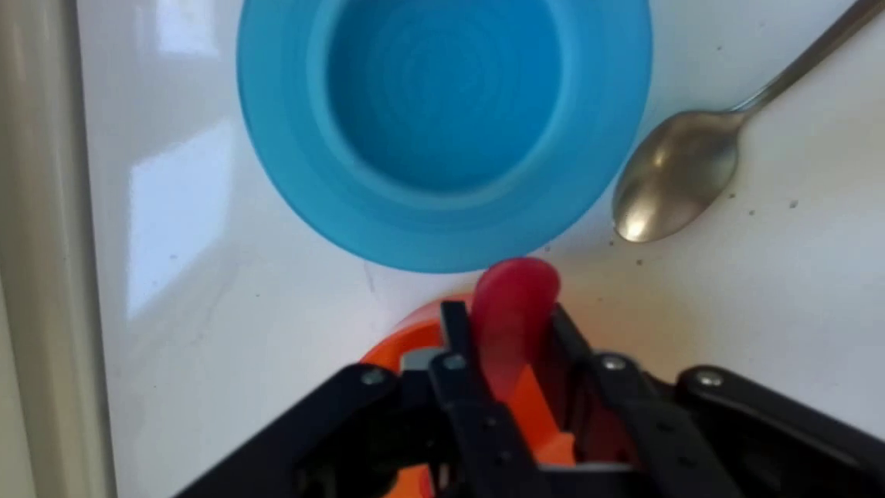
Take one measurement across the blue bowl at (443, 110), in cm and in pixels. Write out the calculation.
Real size ≈ 13.3 cm
Opposite edges: (250, 136), (633, 136)
Apparent size = 633 − 250 = 383 px
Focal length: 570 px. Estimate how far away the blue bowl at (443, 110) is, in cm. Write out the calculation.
Distance from the camera = focal length × real size ÷ apparent size = 570 × 13.3 ÷ 383 = 19.8 cm
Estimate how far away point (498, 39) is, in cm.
19.7
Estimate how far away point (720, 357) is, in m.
0.236
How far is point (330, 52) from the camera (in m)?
0.197
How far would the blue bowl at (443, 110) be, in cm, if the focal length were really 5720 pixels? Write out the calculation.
Distance from the camera = focal length × real size ÷ apparent size = 5720 × 13.3 ÷ 383 = 198.6 cm
